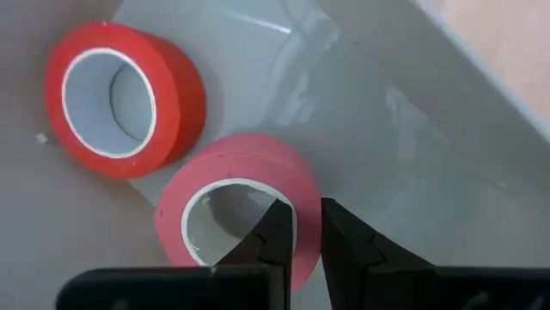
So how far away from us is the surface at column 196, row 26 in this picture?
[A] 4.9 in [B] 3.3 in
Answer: A
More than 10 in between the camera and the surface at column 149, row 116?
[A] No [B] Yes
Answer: A
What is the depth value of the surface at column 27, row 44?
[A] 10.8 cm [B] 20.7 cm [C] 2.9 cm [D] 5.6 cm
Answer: A
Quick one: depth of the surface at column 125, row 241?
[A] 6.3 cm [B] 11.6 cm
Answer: B
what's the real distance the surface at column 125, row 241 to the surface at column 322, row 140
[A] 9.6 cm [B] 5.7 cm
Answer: A
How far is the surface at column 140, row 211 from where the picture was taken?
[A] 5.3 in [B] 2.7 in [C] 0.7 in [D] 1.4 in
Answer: A
